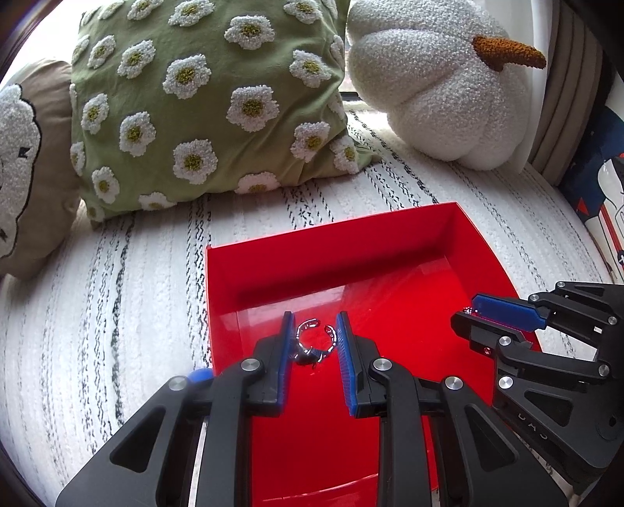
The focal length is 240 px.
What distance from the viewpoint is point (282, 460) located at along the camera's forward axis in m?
0.117

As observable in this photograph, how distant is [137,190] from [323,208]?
0.666ft

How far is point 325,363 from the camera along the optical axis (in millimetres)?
158

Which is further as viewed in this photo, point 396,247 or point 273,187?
point 273,187

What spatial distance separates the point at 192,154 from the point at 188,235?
82 millimetres

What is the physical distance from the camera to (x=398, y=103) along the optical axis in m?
0.253

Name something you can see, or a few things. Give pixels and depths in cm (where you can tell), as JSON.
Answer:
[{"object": "green daisy cushion", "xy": [203, 98], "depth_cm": 16.4}, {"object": "red tray", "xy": [390, 250], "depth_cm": 19.7}, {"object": "white pumpkin-shaped pillow", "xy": [433, 86], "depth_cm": 20.8}, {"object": "open silver ring", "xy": [314, 341]}, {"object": "beige cushion", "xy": [31, 164]}]

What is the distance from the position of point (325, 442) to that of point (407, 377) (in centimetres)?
10.1

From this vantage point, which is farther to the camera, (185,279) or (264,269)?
(185,279)

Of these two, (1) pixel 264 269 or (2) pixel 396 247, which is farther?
(2) pixel 396 247

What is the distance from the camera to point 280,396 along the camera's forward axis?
0.222 feet

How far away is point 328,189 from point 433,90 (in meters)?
0.189

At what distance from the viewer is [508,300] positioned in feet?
0.372

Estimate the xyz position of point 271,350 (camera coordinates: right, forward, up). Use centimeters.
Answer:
(-1.6, 9.0, -3.7)

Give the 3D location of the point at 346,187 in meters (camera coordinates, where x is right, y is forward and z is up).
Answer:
(0.040, 0.261, 0.080)

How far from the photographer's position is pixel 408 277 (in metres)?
0.196

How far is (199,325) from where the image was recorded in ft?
0.566

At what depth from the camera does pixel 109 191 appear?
0.188m
